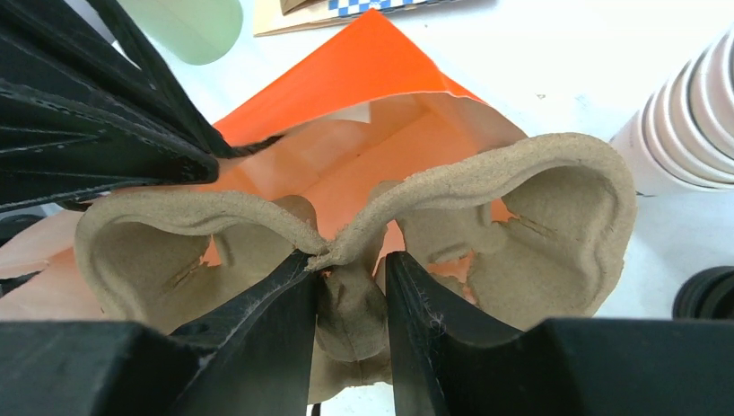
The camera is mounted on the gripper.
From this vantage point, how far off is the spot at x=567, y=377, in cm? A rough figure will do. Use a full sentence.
The range from the camera to the spot at x=567, y=377 is 3 cm.
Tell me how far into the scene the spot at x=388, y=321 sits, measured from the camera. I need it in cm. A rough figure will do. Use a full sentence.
The distance between the lens and the spot at x=388, y=321 is 12 cm.
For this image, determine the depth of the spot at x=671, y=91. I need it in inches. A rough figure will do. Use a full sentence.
The range from the camera to the spot at x=671, y=91 is 9 in.
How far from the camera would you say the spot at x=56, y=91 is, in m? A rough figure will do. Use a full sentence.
The distance between the lens and the spot at x=56, y=91 is 0.09 m.
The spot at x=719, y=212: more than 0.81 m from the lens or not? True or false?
False.
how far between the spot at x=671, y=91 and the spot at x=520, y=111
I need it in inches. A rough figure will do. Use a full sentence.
The spot at x=520, y=111 lies at a distance from the spot at x=671, y=91 of about 6 in.
